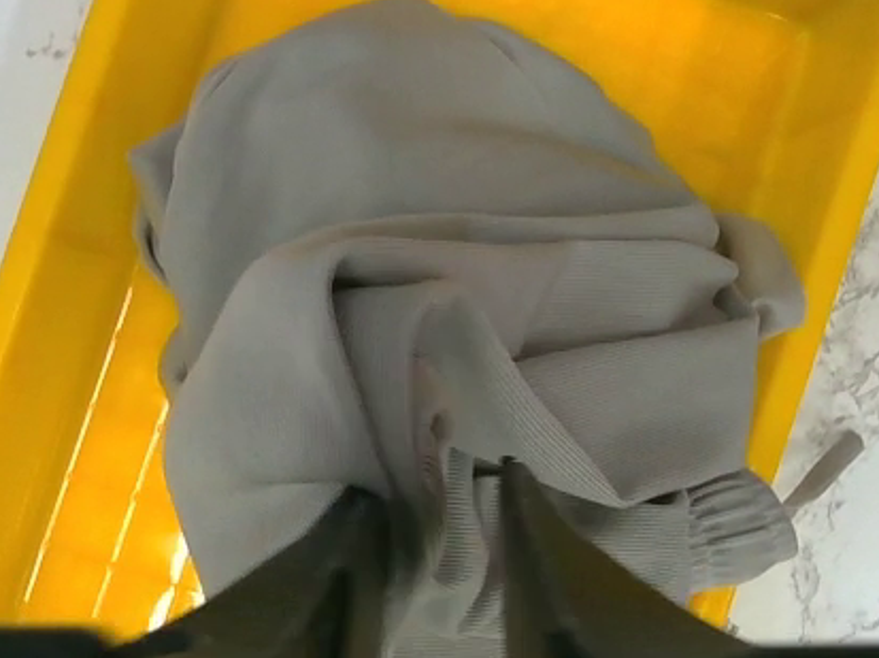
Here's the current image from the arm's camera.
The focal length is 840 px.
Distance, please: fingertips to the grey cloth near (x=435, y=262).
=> Around 2.2 inches, I'd say.
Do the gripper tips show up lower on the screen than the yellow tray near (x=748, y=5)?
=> Yes.
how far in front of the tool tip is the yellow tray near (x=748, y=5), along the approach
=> The yellow tray near (x=748, y=5) is 9.1 inches ahead.
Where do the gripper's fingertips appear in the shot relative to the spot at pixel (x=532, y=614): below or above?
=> The gripper's fingertips appear above the spot at pixel (x=532, y=614) in the shot.
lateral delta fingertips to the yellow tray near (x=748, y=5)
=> Looks like 4.6 inches to the right.
